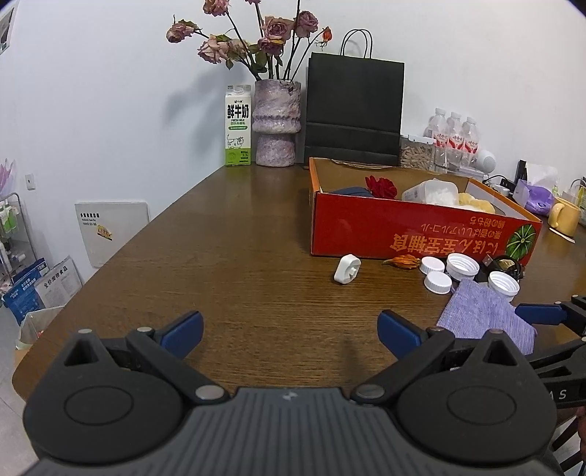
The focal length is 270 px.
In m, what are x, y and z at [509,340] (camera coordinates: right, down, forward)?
(0.080, 0.035, 0.072)

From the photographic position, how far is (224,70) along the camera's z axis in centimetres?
68.9

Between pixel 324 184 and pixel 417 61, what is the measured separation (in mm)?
570

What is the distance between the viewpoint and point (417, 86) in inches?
26.07

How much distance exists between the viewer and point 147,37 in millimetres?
626

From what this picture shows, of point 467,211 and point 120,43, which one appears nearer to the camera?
point 467,211

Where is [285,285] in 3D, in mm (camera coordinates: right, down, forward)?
(-4, 37, 249)

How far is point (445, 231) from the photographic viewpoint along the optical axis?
0.27m

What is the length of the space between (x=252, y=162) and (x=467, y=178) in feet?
1.85

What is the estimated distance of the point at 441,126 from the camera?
0.68 meters

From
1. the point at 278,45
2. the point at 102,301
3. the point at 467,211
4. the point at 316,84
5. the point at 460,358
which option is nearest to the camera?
the point at 460,358

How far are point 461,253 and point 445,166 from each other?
0.49 meters

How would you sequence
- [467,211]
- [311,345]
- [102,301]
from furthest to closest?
[467,211], [102,301], [311,345]

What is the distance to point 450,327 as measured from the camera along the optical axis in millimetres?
191

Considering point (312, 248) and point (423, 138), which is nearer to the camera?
point (312, 248)

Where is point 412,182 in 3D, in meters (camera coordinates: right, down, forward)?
(0.226, -0.115, 0.461)

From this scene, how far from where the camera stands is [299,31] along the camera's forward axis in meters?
0.49

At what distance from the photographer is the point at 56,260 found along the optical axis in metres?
1.09

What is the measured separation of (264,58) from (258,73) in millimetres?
48

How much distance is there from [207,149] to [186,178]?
0.407 ft

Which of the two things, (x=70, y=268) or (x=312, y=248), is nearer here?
(x=312, y=248)

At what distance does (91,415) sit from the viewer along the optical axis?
0.04m

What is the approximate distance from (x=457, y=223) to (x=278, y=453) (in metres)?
0.30
